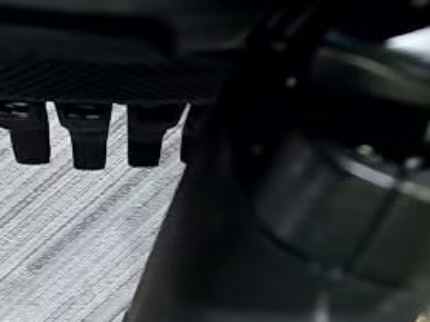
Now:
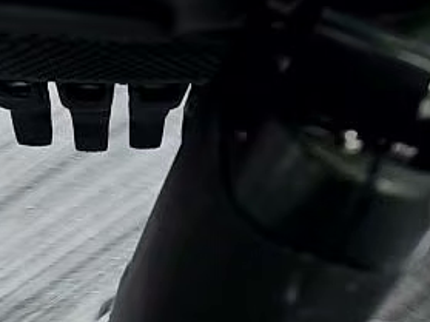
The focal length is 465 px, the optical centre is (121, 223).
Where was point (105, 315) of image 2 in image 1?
hidden
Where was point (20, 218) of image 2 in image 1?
[131, 217]
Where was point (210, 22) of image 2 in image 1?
on the gripper
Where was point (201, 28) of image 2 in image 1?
on the gripper
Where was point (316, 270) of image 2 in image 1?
on the gripper
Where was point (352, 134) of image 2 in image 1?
on the gripper
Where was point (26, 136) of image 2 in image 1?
on the gripper
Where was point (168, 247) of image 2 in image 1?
on the gripper
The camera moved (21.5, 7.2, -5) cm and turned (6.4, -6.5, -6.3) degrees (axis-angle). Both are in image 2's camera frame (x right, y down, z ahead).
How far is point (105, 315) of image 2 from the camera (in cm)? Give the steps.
Match in image 1: hidden, so can't triangulate
Depth: about 60.6 cm
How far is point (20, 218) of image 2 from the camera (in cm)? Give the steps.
Match in image 1: (131, 217)
Lens distortion: small
Without the rotation = (131, 217) rotated by (-6.4, 6.5, 6.3) degrees = (182, 273)
Shift in x = 182 - 20 = 162 px
Pixels from centre = 182 - 121 = 61 px
Depth = (focal length * move right - pixels from centre * move ahead) / shift = (465 * 21.5 - 61 * (-5)) / 162 = (9997.5 - (-305)) / 162 = 10302.5 / 162 = 63.6 cm
